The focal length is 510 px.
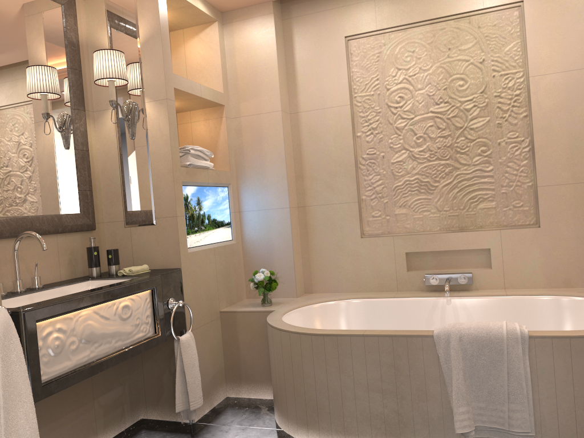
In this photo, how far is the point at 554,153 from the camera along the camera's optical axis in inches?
115

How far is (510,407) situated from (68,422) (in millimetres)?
1978

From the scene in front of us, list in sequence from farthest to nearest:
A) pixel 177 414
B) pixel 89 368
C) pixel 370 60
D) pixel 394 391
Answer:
pixel 370 60
pixel 177 414
pixel 394 391
pixel 89 368

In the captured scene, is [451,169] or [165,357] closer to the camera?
[165,357]

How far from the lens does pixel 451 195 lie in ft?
10.3

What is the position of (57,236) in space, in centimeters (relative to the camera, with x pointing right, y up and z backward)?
(-120, -9, -259)

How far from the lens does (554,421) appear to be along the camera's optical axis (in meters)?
2.02

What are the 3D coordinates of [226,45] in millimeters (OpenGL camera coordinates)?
(-444, 1178, -3441)

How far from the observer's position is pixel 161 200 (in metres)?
2.78

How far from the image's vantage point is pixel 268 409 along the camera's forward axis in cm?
287

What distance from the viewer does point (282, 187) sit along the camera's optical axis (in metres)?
3.35

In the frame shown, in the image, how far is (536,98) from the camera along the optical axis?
9.64 ft

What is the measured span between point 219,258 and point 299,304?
0.58m

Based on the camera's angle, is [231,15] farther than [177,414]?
Yes

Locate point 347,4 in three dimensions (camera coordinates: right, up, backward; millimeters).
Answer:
(362, 1394, -3293)

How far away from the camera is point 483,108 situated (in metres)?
3.06

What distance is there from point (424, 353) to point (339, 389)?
1.43 ft

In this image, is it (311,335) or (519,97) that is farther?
(519,97)

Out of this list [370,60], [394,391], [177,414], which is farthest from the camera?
[370,60]

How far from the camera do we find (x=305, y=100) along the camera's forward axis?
3422 millimetres

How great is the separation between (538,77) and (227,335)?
239cm

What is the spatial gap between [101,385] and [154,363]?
12.4 inches

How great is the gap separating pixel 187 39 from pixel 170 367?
2151 millimetres
